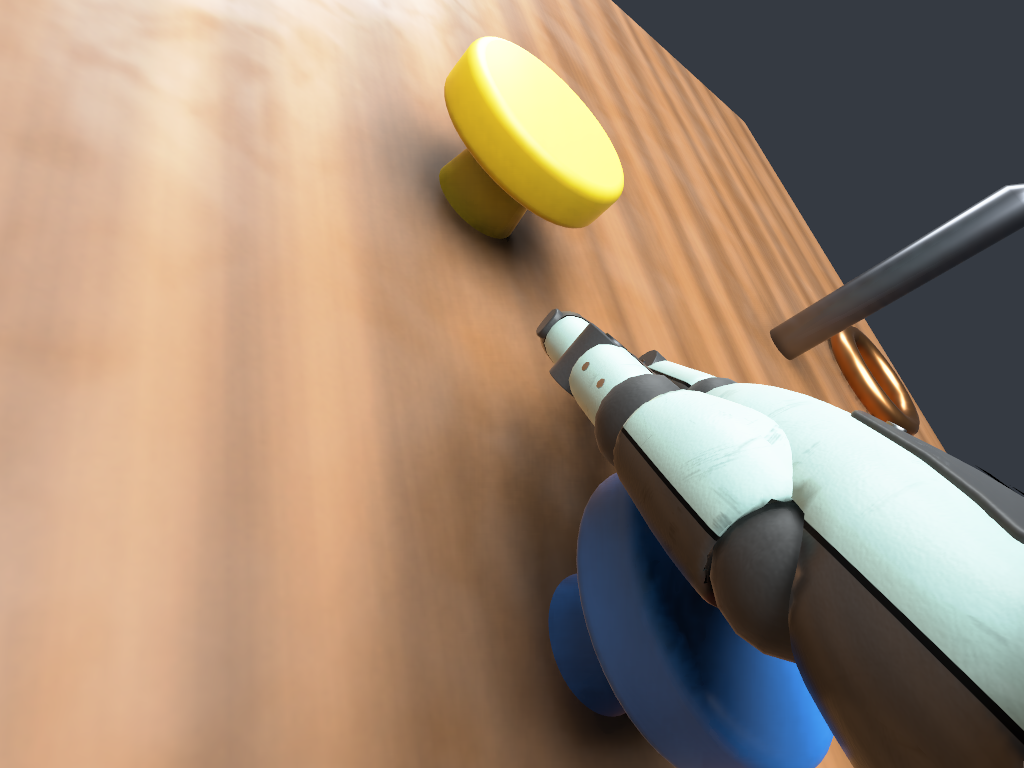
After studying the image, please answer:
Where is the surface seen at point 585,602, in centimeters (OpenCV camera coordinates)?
(1.4, 4.1, 11.6)

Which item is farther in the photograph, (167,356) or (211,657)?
(167,356)

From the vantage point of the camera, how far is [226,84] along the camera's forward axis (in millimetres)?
166

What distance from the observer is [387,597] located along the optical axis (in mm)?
121

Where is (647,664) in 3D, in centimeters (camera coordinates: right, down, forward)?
(2.3, 4.8, 10.6)

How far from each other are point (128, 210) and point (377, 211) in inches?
2.70

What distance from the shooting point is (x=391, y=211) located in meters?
0.186

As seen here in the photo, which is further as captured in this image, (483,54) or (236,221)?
(483,54)

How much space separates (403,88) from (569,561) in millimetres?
178

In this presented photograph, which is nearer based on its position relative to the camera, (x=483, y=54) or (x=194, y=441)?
(x=194, y=441)

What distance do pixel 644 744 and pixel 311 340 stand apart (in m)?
0.120

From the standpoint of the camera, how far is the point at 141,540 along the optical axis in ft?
0.321

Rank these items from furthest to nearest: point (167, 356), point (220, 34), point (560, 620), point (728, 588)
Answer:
point (220, 34), point (560, 620), point (167, 356), point (728, 588)

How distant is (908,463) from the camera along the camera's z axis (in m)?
0.071

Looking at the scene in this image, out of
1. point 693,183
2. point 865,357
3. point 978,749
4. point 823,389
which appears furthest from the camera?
point 865,357

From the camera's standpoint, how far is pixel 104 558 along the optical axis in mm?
93

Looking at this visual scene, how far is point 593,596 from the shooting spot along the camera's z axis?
0.378 ft

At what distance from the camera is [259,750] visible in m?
0.094

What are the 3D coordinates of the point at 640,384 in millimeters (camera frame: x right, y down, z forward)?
(22, 0, 106)

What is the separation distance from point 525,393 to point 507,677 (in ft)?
0.261

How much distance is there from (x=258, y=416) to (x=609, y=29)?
51.1 cm

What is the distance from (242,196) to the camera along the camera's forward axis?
14.9 cm

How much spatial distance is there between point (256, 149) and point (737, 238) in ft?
1.195
